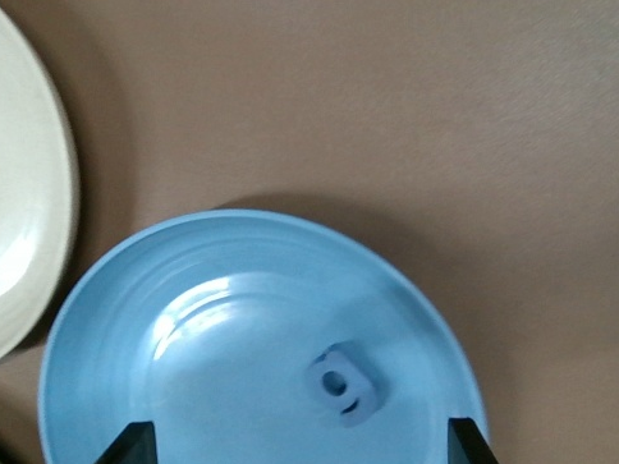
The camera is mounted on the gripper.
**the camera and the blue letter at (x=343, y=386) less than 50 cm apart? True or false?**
True.

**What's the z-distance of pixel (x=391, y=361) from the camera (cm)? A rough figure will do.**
21

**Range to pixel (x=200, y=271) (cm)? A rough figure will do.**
22

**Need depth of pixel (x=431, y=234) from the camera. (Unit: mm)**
206

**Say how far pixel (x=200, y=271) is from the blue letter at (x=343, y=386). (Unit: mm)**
82

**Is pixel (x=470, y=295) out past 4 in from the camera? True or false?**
True.

